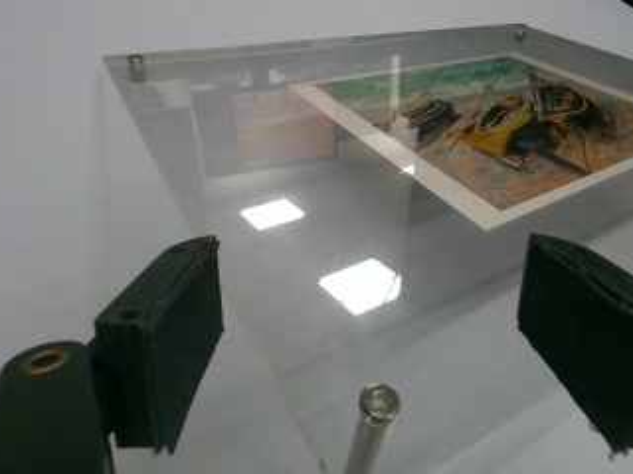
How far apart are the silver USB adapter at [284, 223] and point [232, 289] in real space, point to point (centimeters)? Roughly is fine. I can't spot any silver USB adapter.
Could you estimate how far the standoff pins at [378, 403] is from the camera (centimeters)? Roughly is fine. about 7 cm
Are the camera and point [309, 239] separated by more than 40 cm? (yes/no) no
